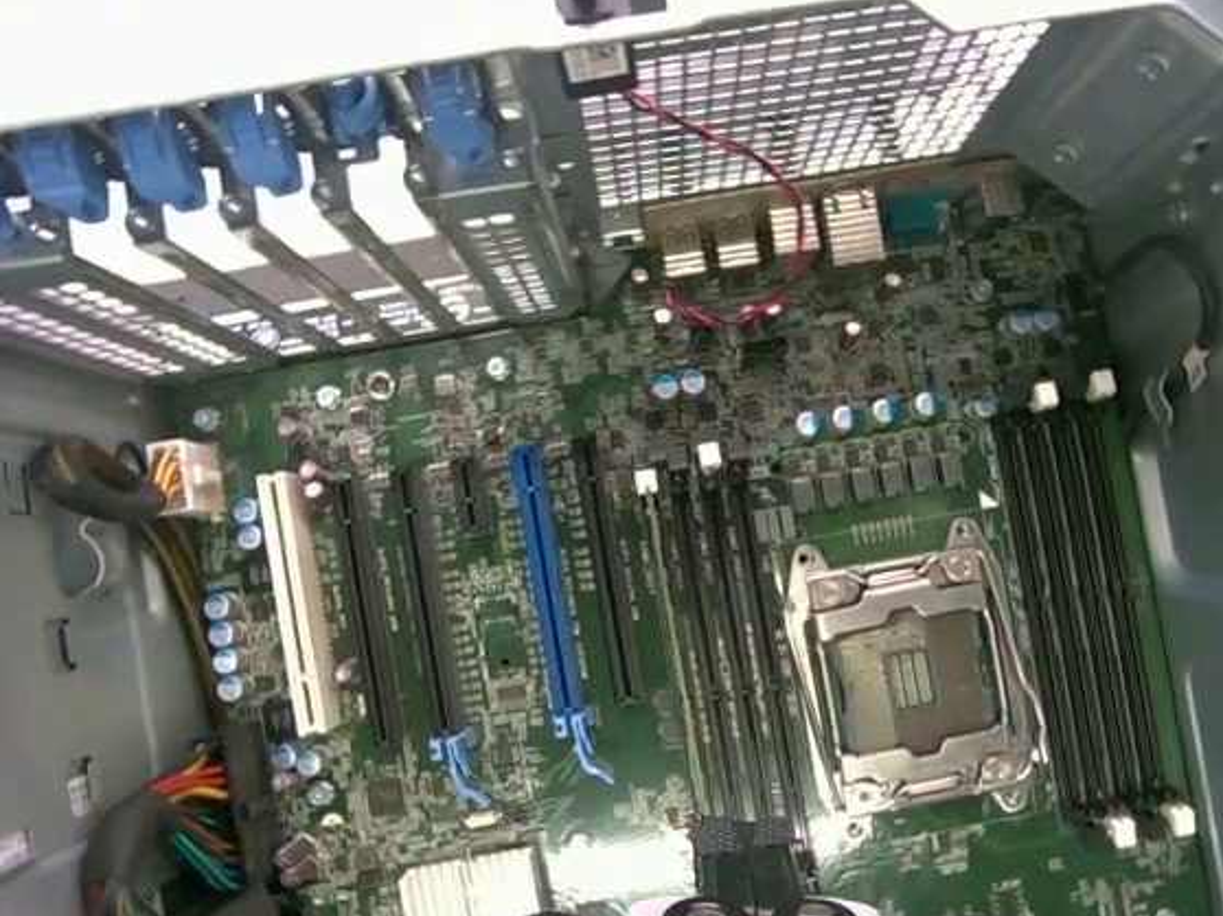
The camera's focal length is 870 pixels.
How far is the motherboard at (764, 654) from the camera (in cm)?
30.2
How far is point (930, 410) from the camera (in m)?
0.297
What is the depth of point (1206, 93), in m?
0.194
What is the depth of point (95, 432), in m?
0.262
